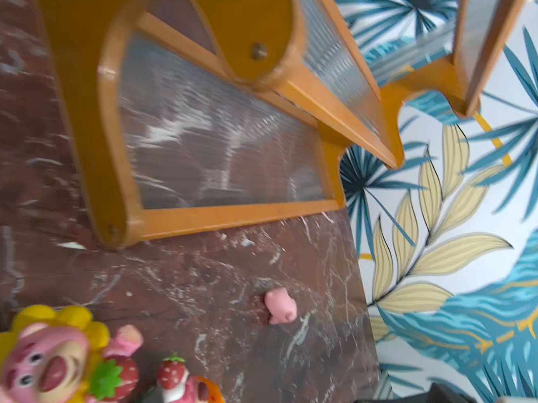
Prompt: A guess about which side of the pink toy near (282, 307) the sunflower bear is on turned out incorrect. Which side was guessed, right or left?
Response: right

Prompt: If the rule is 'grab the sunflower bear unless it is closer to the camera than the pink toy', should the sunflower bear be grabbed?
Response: no

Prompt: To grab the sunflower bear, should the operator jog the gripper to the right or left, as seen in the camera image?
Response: left

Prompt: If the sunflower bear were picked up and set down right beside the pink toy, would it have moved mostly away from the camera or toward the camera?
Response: away from the camera

